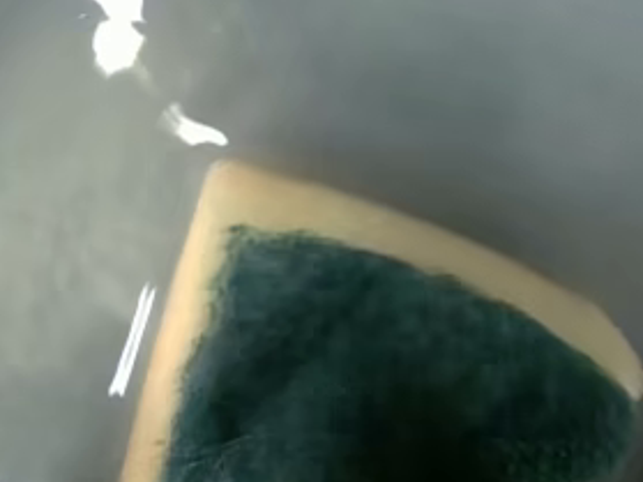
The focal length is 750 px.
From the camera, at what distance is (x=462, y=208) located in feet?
0.341

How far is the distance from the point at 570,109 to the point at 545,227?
0.052ft

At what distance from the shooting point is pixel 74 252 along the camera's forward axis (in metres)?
0.104

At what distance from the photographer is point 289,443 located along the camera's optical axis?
3.13 inches

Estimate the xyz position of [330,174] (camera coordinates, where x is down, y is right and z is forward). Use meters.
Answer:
(-0.009, 0.001, 0.103)

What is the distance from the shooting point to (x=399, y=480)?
83mm

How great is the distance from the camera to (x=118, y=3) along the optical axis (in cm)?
10.0

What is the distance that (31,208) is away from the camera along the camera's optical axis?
0.337 feet

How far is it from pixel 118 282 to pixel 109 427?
0.072 ft

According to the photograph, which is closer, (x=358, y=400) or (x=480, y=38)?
(x=358, y=400)

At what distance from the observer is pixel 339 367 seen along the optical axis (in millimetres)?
79

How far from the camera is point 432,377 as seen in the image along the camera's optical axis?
81mm

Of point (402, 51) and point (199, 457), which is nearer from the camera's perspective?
point (199, 457)

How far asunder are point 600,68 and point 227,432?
0.221 ft

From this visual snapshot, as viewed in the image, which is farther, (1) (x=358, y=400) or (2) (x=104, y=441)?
(2) (x=104, y=441)

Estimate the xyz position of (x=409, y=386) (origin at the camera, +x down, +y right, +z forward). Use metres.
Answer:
(0.016, 0.009, 0.081)

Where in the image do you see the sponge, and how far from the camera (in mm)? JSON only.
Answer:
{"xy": [356, 427], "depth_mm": 81}

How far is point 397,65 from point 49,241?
5.4 centimetres
